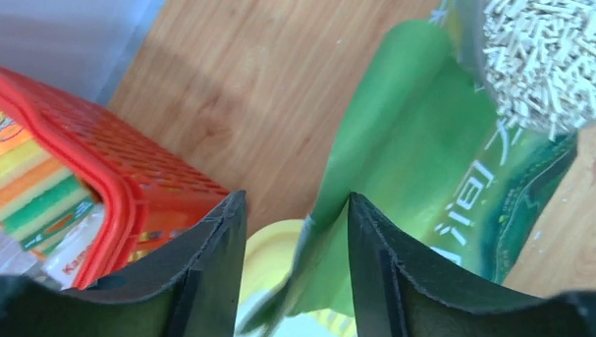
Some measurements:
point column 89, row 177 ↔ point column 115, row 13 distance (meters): 0.37
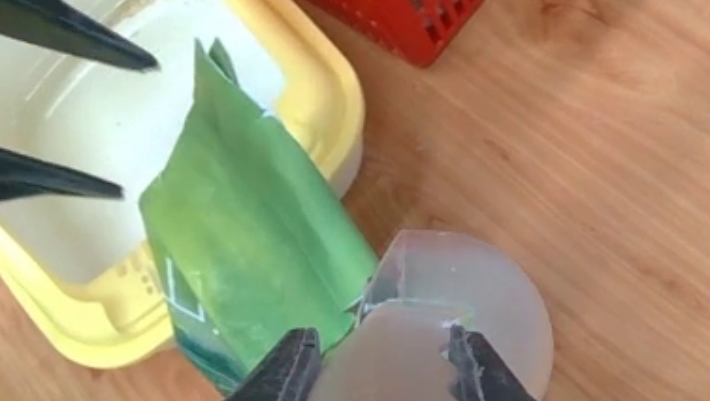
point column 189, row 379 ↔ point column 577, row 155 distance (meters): 0.32
